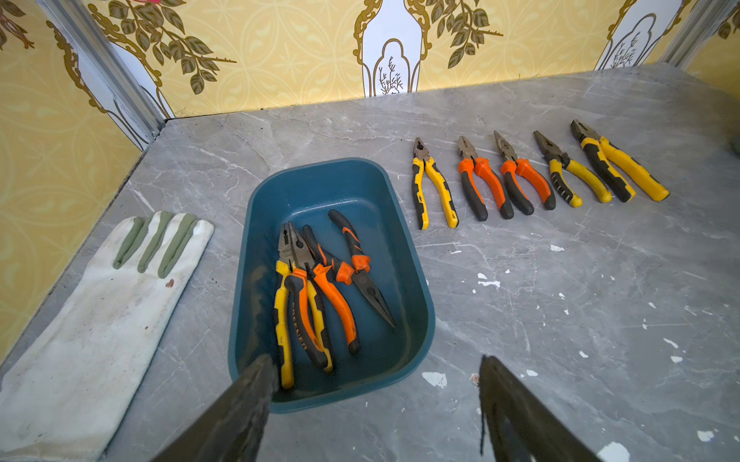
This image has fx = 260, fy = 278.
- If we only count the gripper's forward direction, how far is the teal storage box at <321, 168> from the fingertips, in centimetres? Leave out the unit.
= 26
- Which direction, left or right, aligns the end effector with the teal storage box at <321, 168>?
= left
